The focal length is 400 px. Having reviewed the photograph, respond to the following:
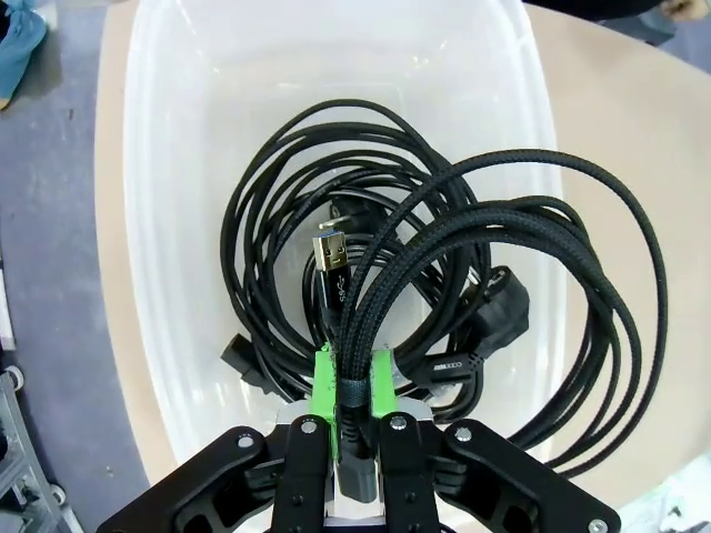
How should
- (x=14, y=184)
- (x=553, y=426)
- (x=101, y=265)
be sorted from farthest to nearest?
(x=14, y=184), (x=101, y=265), (x=553, y=426)

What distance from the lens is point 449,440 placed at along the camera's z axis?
0.100 m

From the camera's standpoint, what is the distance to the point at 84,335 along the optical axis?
1069mm

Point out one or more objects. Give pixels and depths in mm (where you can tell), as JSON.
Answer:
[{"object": "chunky black plug", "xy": [503, 312], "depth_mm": 210}, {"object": "braided black coil", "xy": [541, 230], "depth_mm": 139}, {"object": "clear plastic bin", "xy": [166, 200]}]

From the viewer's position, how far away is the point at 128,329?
0.898 feet

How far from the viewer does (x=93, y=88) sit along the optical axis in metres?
0.981

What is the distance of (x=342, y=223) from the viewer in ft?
0.798

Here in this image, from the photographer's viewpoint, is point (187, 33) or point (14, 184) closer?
point (187, 33)

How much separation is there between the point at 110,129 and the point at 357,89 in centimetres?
19.1

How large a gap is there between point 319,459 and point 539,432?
4.79 inches

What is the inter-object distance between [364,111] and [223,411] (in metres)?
0.234

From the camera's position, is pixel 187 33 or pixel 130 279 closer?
pixel 187 33

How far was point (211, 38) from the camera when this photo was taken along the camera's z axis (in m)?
0.208

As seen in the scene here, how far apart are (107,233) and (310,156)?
0.544 ft

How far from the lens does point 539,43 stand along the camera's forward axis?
30.5 cm

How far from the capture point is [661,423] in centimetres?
39.7

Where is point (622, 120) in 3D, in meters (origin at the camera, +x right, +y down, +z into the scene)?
(0.277, -0.159, 0.329)

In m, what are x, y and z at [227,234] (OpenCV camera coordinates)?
(-0.077, -0.024, 0.236)
